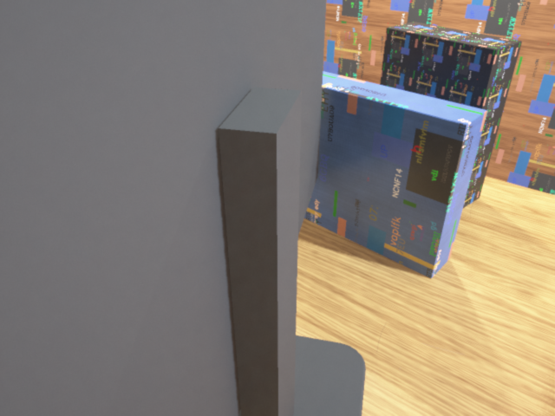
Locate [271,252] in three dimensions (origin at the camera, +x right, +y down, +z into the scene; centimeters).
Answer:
(-0.3, 2.1, 22.2)

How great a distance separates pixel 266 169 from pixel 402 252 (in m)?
0.38

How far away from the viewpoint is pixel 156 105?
141 millimetres

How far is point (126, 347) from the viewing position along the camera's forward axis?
140 mm

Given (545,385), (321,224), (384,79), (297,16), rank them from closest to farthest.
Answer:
(297,16) → (545,385) → (321,224) → (384,79)

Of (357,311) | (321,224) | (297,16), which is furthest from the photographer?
(321,224)

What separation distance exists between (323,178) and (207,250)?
0.39m

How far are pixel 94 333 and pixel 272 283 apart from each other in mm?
120

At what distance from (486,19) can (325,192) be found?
628mm

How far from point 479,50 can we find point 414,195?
197 mm

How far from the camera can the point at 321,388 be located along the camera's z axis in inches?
15.65

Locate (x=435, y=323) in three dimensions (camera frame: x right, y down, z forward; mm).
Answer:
(162, 119, 473)

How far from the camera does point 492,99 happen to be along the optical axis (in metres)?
0.57

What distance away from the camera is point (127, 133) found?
0.13 meters

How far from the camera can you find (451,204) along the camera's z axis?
48.3 cm

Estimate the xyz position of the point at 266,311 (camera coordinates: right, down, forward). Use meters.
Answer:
(-0.006, 0.055, 0.244)

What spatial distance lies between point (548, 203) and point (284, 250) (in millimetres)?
577

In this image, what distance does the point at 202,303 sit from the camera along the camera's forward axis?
0.671 feet

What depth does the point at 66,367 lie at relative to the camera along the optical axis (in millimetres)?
112

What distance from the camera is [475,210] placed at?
651mm

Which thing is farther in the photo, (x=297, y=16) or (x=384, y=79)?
(x=384, y=79)

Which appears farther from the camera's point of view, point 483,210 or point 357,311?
point 483,210
